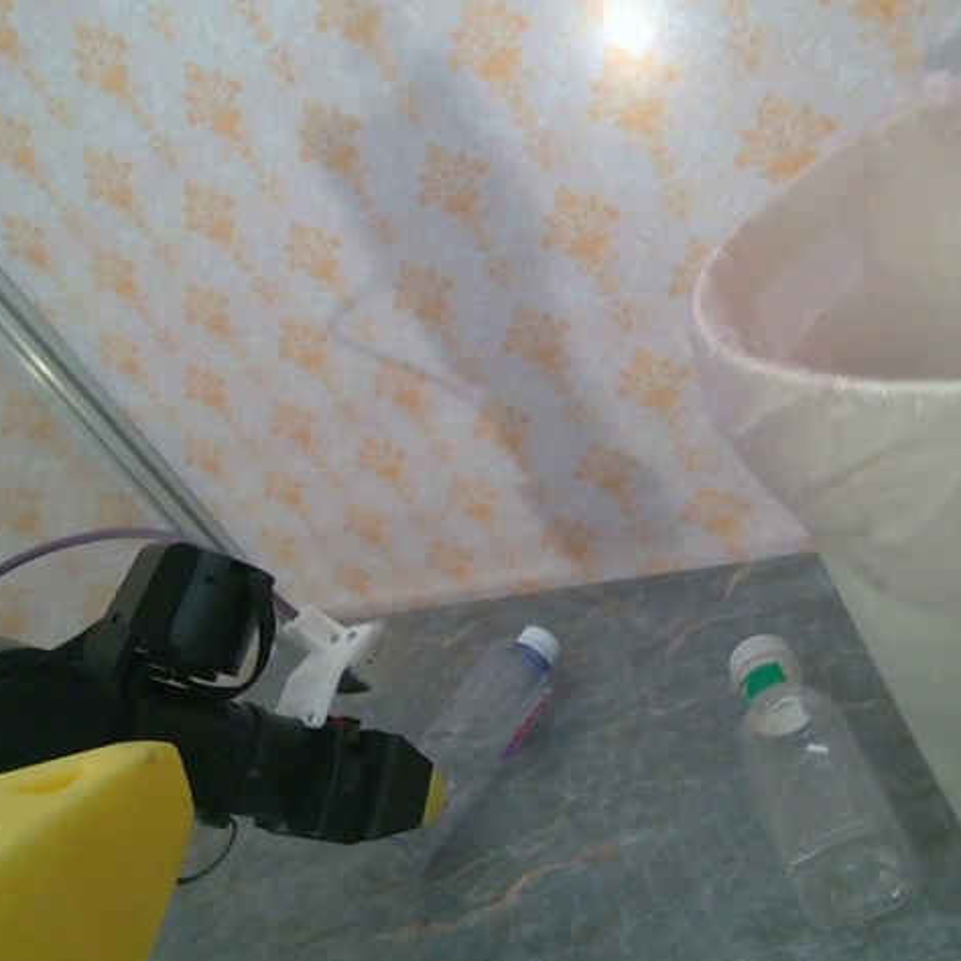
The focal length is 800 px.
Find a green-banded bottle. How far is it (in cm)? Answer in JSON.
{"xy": [815, 805], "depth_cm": 37.9}
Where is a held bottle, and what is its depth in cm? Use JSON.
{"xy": [490, 701], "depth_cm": 57.8}
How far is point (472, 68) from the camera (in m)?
0.491
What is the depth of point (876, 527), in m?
0.202
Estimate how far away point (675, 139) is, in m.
0.478
